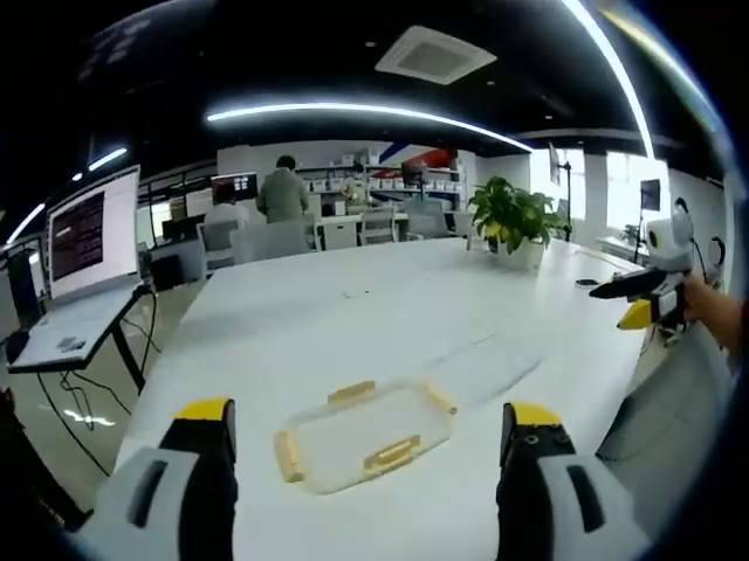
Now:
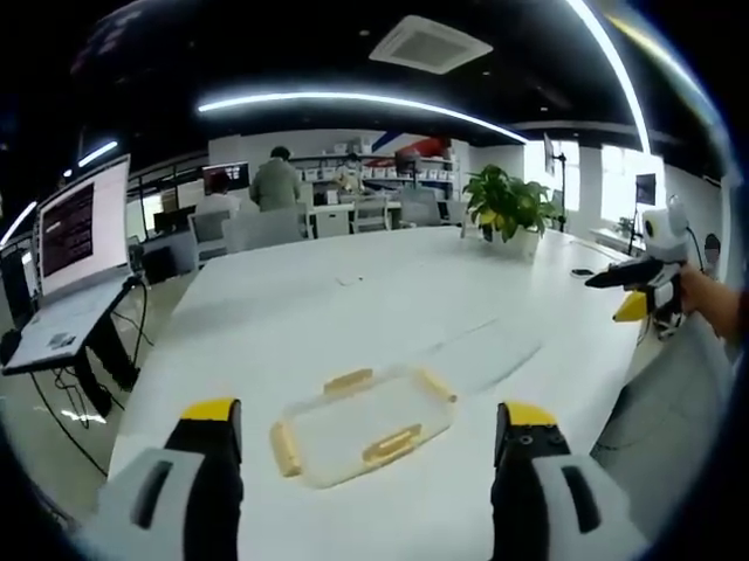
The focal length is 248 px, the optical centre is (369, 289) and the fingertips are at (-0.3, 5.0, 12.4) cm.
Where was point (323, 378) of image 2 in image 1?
[328, 389]
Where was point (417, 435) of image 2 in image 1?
[416, 445]
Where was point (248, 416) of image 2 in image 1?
[251, 423]
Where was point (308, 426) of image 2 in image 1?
[312, 434]
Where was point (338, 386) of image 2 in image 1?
[342, 397]
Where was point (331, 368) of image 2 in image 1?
[335, 381]
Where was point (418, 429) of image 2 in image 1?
[417, 440]
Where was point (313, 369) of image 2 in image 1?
[318, 379]
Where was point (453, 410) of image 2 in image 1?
[453, 422]
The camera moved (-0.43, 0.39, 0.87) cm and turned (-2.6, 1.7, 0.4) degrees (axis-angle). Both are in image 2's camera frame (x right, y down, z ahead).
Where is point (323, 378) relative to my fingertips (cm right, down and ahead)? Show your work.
In image 1: (328, 389)
Lens distortion: small
Corrected for the turn = (328, 389) rotated by (2.6, -1.7, -0.4) degrees = (322, 377)
Disparity in x = 322 − 323 = -1 px, too small to triangulate
Depth by eye ≈ 31.0 cm
Right of the camera ≈ -6.2 cm
Down from the camera ≈ 11.7 cm
Offset = (right, down, depth) − fingertips = (-6.2, 11.7, 31.0) − (-0.3, 5.0, 12.4) = (-5.9, 6.7, 18.6) cm
If I closed now, would that point be between the fingertips? no
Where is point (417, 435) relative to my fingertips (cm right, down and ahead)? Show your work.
In image 1: (416, 445)
Lens distortion: too large to triangulate
Depth by eye ≈ 20.3 cm
Right of the camera ≈ 4.5 cm
Down from the camera ≈ 13.9 cm
Offset = (right, down, depth) − fingertips = (4.5, 13.9, 20.3) − (-0.3, 5.0, 12.4) = (4.8, 8.9, 7.9) cm
If I closed now, would that point be between the fingertips? no
